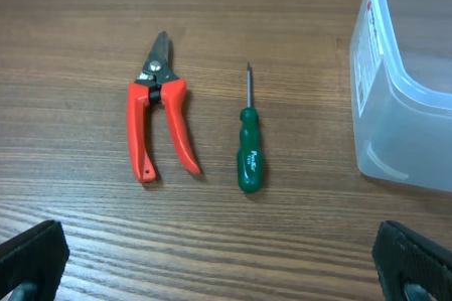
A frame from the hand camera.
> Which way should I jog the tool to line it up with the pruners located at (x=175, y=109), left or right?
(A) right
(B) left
(B) left
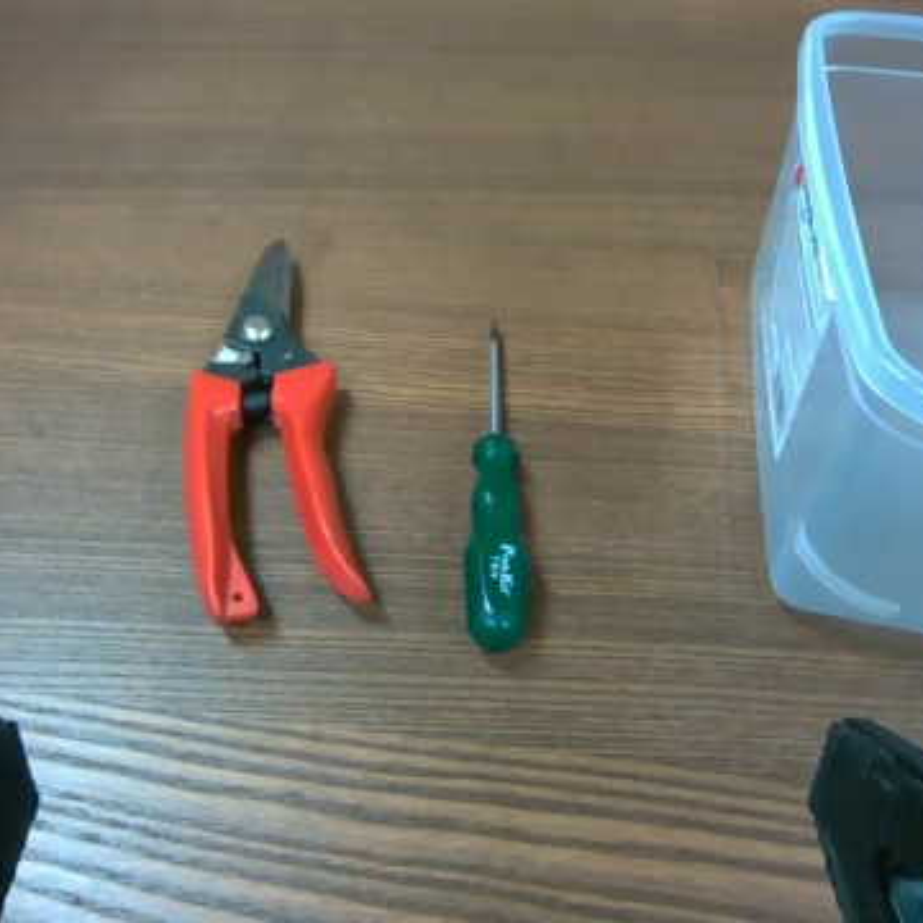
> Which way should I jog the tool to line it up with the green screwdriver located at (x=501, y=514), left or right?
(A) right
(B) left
(A) right
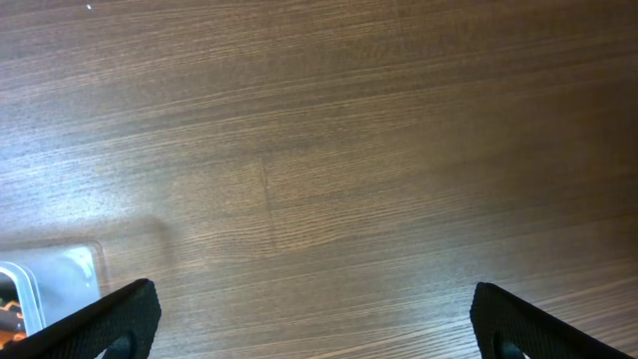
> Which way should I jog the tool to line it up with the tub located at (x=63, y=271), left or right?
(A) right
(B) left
(B) left
